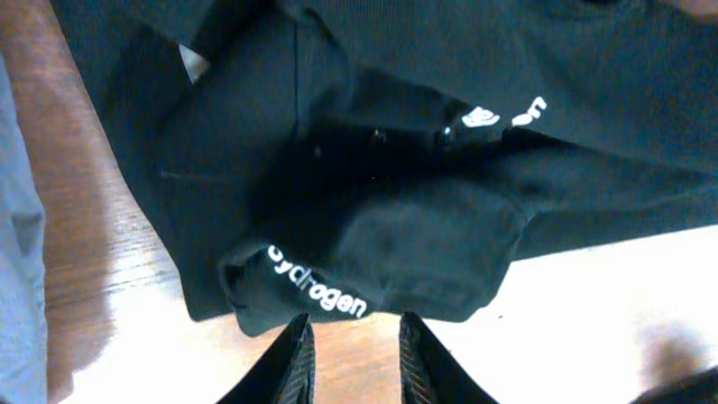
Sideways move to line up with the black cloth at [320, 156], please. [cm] My estimate is 1.9 cm left.
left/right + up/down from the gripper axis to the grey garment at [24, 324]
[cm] Move the gripper 13.0 cm left and 3.2 cm down.
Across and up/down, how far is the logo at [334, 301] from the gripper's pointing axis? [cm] The sideways and vertical offset from the gripper's axis to the logo at [334, 301] is 1.1 cm left and 4.5 cm down.
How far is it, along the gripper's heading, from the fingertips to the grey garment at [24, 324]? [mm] About 34 mm.
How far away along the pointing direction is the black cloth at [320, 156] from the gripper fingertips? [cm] Around 10.1 cm to go.
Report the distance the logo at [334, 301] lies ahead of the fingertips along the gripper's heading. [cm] Roughly 6.3 cm.
